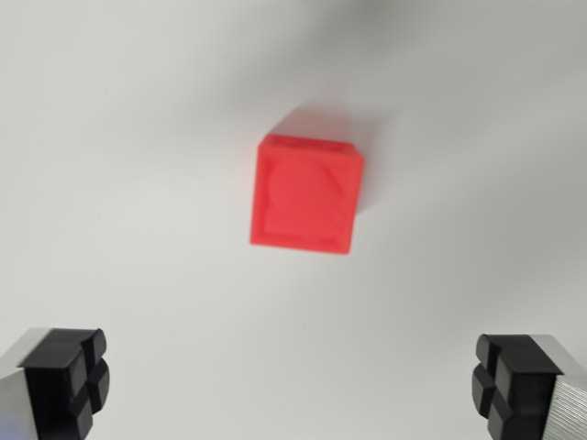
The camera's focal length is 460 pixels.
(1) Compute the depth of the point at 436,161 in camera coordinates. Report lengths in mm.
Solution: around 284 millimeters
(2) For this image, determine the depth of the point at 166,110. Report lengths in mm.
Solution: around 277 millimeters
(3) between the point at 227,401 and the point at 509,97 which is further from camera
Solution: the point at 227,401
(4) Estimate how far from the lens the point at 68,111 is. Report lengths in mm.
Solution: around 278 millimeters
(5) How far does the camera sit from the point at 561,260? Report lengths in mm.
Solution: around 304 millimeters
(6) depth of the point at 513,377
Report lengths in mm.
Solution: around 90 millimeters
